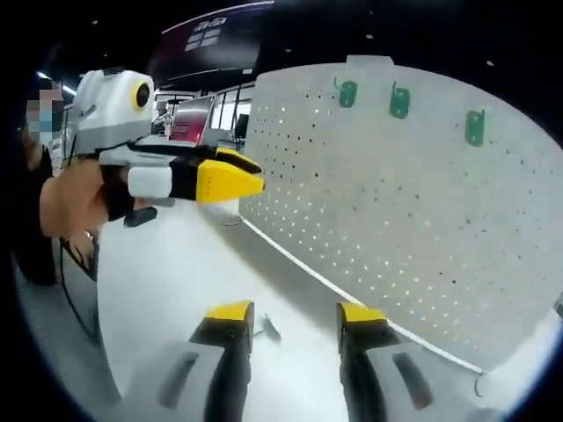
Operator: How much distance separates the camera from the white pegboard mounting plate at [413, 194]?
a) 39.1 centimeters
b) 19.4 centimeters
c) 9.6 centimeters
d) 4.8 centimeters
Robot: b) 19.4 centimeters
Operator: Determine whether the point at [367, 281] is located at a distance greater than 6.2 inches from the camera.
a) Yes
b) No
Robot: a) Yes
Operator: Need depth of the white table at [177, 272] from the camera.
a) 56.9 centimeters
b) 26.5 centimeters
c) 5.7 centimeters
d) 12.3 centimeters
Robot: b) 26.5 centimeters
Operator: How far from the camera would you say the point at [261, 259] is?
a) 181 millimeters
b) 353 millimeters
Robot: b) 353 millimeters
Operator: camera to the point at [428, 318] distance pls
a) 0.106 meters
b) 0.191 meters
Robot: b) 0.191 meters
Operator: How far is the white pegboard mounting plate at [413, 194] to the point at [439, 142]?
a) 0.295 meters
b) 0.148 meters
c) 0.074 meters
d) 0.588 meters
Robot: c) 0.074 meters
